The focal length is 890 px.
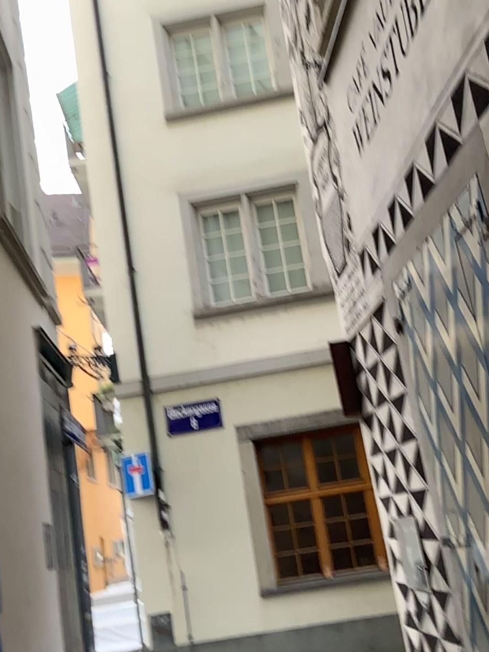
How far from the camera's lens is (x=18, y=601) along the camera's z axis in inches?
178

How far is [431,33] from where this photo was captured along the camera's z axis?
350 cm

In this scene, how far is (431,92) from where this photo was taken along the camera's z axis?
3.55 m

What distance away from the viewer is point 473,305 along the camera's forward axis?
3.53 metres

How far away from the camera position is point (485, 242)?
129 inches

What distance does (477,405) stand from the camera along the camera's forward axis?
12.0ft

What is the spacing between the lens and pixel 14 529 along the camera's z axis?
472cm
